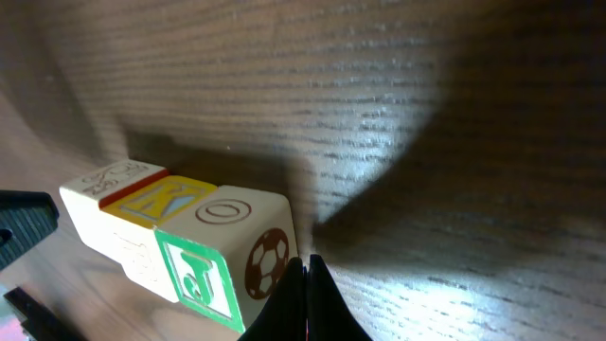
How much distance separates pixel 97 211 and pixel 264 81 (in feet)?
0.251

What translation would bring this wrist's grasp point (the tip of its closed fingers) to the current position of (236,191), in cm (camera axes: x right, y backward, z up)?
(-2.1, -0.7, 2.7)

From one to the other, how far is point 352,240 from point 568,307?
4.9cm

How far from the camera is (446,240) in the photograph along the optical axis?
0.240 feet

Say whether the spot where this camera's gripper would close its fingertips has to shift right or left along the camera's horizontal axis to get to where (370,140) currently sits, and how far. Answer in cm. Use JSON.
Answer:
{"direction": "right", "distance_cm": 1.7}

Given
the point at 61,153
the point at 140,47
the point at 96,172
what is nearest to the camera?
the point at 140,47

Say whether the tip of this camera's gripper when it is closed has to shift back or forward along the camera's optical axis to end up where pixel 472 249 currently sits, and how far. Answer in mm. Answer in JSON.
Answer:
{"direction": "back", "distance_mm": 24}

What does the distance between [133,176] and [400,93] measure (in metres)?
0.103

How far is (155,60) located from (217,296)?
0.078 m

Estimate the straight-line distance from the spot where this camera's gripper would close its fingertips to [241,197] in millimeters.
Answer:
32

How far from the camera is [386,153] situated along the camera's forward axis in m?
0.073

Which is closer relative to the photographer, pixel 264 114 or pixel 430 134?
pixel 430 134

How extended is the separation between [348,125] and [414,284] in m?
0.047

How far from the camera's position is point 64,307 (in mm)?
366

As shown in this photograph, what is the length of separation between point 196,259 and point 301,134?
44mm

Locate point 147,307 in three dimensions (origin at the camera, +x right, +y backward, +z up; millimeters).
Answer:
(-104, -208, -94)

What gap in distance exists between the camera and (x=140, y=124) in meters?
0.122

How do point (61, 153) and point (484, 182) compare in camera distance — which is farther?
point (61, 153)

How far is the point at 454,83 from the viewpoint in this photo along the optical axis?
0.059 m

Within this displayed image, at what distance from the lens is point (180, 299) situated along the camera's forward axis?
0.098 metres

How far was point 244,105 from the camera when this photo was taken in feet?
0.294

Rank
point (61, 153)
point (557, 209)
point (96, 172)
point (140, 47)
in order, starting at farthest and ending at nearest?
point (61, 153) → point (96, 172) → point (140, 47) → point (557, 209)

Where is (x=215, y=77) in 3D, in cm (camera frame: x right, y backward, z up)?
(-2.5, -9.1, 2.7)

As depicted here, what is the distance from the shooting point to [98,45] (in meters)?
0.116

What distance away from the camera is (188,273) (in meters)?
0.088

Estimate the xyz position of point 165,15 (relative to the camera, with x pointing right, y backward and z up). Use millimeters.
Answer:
(-41, -92, 46)

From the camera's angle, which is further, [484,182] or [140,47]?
[140,47]
